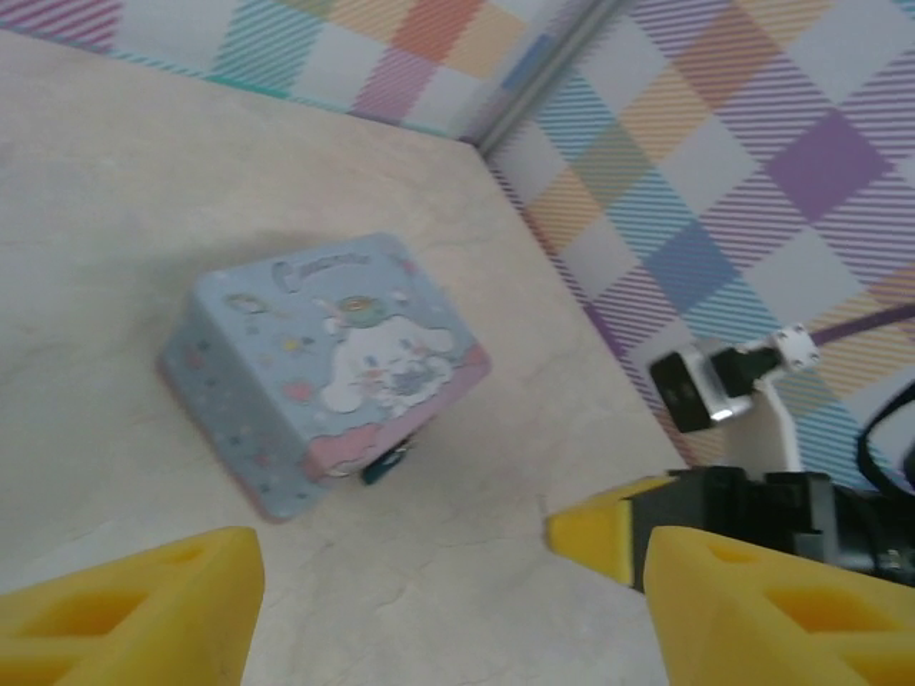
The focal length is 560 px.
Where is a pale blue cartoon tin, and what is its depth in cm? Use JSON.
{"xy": [309, 358], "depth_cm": 30.1}
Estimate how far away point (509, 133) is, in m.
0.830
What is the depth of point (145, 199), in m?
0.390
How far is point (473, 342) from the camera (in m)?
0.404
